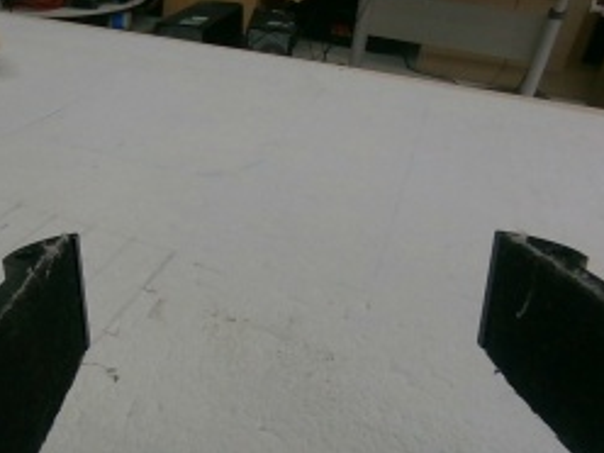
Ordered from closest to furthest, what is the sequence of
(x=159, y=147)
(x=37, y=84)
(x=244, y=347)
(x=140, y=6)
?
(x=244, y=347)
(x=159, y=147)
(x=37, y=84)
(x=140, y=6)

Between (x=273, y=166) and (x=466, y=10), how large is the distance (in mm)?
1901

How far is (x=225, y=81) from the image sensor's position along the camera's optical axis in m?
0.374

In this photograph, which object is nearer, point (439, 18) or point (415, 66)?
point (439, 18)

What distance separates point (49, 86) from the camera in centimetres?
33.9

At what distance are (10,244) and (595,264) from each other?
0.235m

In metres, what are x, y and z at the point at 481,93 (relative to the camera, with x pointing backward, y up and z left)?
(-0.399, 0.094, -0.125)

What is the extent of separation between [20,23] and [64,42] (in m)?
0.079

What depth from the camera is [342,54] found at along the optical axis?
2363mm

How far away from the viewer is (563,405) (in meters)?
0.084

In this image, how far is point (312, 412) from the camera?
151 millimetres

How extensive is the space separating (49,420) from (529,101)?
39.0 centimetres

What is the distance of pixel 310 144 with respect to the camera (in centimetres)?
30.0

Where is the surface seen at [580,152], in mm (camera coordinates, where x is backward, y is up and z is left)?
(-326, 42, -156)

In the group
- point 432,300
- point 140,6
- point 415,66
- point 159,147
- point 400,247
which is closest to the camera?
point 432,300

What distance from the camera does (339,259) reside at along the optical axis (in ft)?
0.701

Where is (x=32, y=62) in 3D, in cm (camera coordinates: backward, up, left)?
(-37.6, 12.4, 20.2)

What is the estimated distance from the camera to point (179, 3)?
8.620 ft

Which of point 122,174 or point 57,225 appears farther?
point 122,174

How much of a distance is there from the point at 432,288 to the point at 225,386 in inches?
3.55

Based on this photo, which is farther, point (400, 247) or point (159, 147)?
point (159, 147)

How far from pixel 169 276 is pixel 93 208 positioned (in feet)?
0.194

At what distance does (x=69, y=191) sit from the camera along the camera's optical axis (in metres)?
0.233
